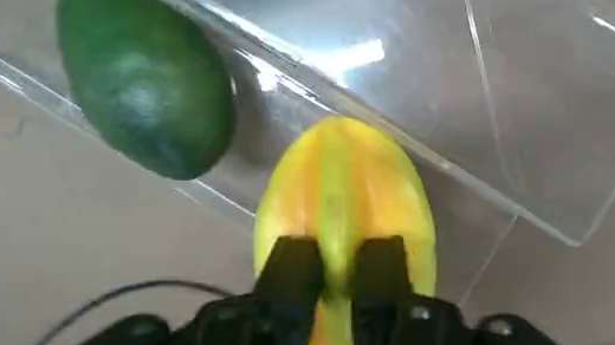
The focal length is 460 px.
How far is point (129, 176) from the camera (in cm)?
25.3
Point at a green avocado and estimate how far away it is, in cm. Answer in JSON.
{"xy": [147, 77], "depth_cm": 16.7}
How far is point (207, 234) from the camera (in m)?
0.254
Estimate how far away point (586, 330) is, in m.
0.255
